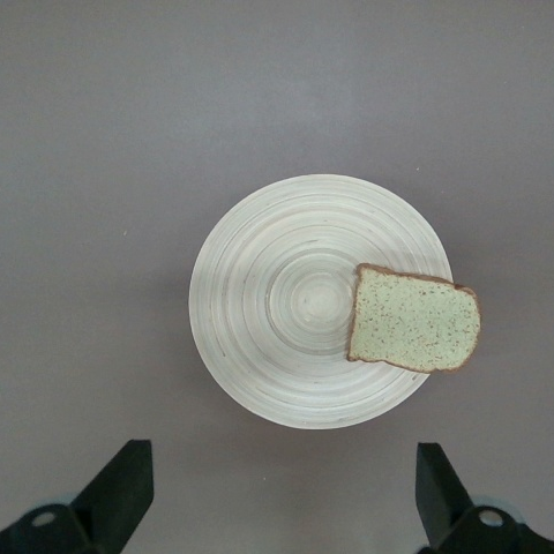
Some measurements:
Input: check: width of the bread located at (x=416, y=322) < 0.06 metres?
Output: No
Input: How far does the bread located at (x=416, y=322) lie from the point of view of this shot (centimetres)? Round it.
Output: 50
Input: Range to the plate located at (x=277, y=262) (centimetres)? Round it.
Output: 52
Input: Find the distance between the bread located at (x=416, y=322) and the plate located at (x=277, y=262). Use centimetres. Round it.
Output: 17
